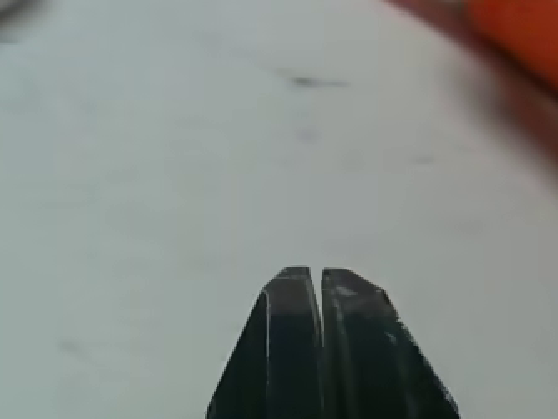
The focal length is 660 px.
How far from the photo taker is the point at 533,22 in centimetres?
23.2

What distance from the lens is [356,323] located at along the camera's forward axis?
100mm

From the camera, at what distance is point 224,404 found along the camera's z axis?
0.288 feet

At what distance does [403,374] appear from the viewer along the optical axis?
9.1cm

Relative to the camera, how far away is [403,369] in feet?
0.30

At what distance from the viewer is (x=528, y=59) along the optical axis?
0.821 feet

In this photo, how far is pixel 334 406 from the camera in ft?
0.29

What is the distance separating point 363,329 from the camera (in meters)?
0.10

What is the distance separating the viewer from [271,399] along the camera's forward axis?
0.09m
